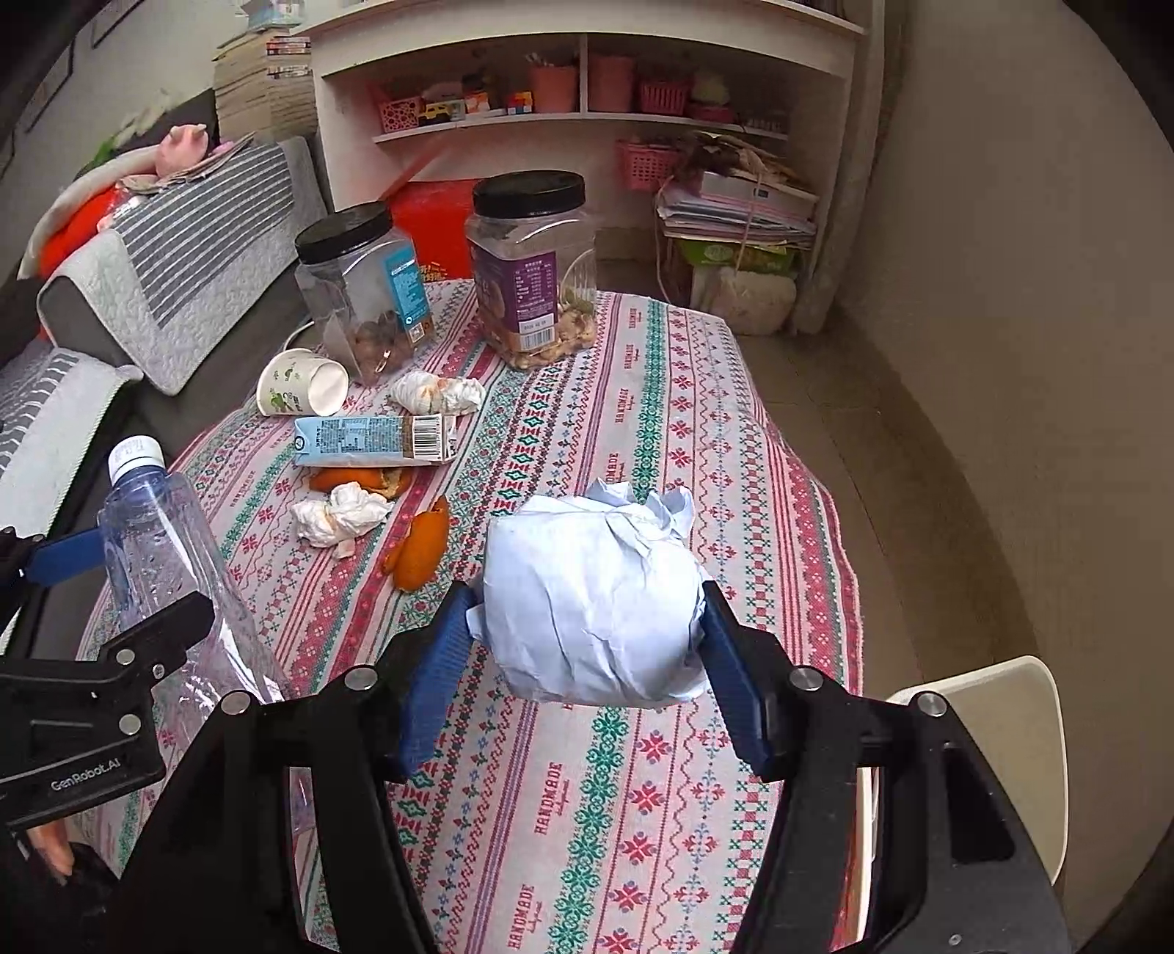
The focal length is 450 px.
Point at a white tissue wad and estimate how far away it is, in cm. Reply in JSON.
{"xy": [593, 607], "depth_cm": 9.2}
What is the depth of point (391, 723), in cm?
6.4
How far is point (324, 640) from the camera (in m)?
0.24
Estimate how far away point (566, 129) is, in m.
0.90
